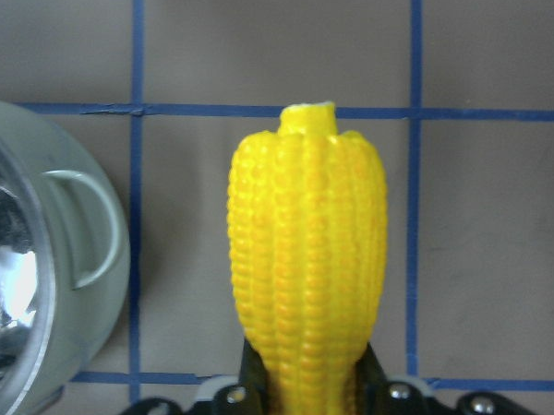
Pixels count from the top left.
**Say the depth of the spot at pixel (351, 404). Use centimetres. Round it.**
14

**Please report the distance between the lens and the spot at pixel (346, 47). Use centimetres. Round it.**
37

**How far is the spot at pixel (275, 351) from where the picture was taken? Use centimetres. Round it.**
14

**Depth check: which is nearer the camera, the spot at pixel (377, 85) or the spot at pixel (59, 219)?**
spot at pixel (59, 219)

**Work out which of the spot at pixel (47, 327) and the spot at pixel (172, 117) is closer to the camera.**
spot at pixel (47, 327)

